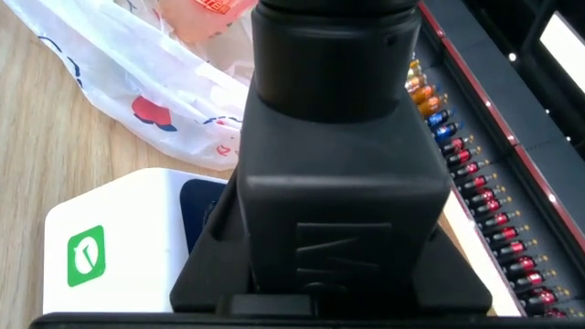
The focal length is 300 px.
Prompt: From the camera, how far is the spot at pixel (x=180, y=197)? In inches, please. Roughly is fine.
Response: 5 in

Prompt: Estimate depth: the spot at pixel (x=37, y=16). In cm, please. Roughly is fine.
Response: 14 cm

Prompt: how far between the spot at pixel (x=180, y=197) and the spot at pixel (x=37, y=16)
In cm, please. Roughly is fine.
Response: 12 cm

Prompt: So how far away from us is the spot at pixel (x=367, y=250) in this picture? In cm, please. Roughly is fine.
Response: 6 cm

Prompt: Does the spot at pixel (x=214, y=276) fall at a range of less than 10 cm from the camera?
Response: yes

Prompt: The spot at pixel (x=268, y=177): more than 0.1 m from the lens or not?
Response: no

